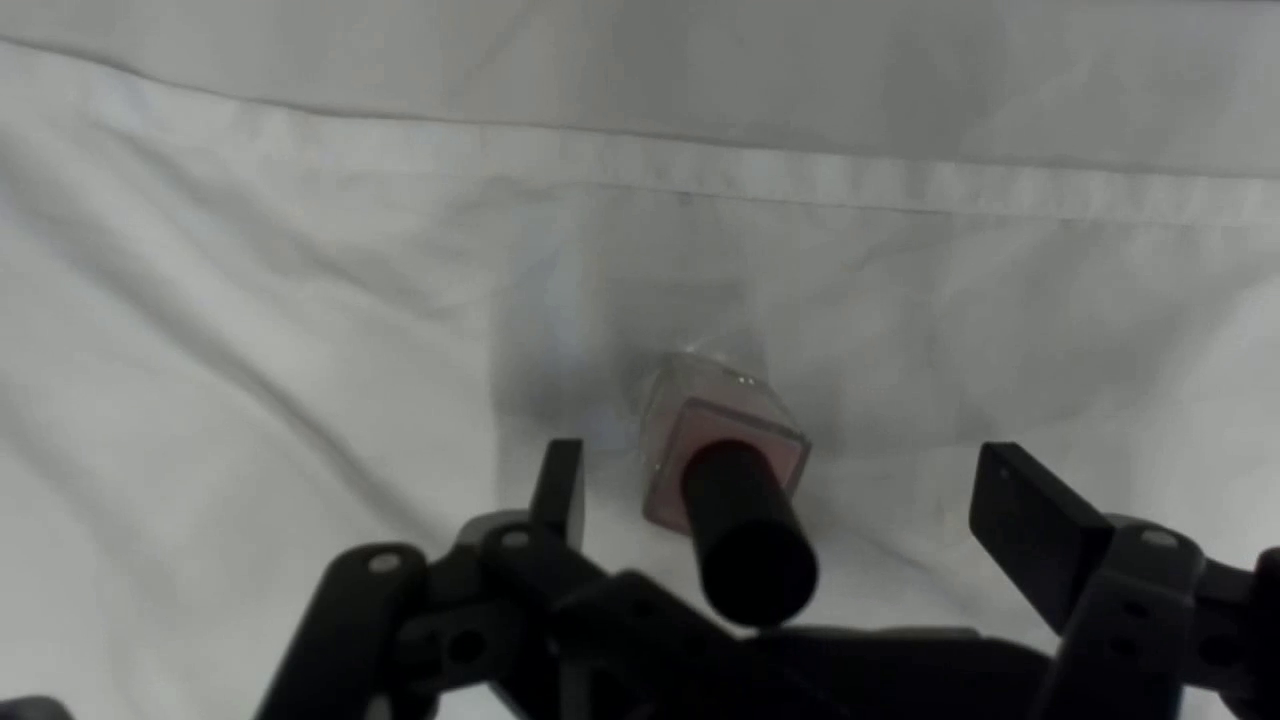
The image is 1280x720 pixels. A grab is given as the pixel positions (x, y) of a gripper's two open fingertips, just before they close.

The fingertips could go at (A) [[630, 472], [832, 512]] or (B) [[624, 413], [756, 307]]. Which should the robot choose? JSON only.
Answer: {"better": "A", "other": "misses"}

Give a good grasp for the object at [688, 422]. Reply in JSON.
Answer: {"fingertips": [[631, 521], [832, 452]]}

